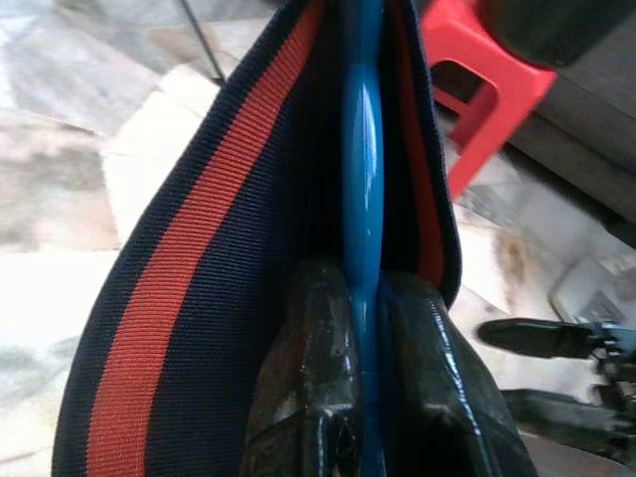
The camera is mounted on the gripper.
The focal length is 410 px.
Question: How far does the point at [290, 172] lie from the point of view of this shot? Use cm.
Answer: 9.5 cm

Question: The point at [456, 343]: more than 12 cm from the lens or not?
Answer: no

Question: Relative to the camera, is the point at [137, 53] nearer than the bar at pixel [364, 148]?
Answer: no

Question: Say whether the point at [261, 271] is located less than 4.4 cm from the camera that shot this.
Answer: no

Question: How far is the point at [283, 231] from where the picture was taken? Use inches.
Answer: 4.0 in

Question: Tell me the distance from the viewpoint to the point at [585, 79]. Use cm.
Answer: 93.6 cm

